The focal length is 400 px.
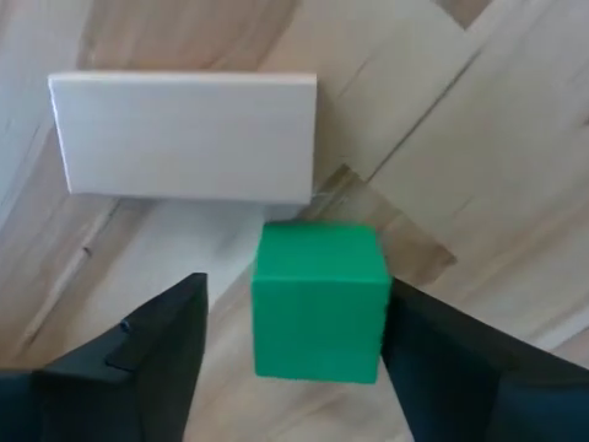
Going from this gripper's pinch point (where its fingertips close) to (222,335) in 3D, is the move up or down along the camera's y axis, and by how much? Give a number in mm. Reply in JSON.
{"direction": "down", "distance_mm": 18}

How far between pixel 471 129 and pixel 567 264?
0.05 m

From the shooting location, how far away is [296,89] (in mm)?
86

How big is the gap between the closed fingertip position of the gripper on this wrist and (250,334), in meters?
0.03

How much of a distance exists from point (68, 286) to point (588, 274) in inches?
6.14

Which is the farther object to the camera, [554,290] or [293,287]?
[554,290]

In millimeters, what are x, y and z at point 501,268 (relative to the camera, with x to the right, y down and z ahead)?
(58, 13, 117)

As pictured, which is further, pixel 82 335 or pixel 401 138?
pixel 82 335

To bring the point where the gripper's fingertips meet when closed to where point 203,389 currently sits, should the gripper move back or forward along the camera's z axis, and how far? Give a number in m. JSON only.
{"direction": "forward", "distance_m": 0.030}

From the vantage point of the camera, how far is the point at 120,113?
89 mm

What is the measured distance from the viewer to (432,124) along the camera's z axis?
0.10m

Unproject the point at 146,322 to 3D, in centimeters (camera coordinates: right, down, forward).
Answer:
(-2.8, 1.9, 7.2)

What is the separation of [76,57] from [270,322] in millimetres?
82

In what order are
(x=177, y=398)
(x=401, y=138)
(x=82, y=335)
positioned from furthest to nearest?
1. (x=82, y=335)
2. (x=401, y=138)
3. (x=177, y=398)

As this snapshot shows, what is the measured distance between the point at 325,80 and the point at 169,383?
0.08 metres

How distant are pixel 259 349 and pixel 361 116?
62 mm

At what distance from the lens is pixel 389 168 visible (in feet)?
0.35

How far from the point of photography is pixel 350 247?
3.97 inches

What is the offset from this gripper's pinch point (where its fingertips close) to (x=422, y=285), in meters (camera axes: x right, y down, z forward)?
(0.037, -0.001, 0.010)

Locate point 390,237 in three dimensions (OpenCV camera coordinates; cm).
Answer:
(2.7, 0.5, 11.4)

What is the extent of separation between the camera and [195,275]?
100mm

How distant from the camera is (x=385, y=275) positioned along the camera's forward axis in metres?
0.09

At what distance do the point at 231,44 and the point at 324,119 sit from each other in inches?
1.14

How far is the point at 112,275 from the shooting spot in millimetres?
122

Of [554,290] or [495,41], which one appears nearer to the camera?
[495,41]

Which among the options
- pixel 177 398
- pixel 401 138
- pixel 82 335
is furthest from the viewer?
pixel 82 335

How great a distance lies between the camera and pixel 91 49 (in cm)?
9.6
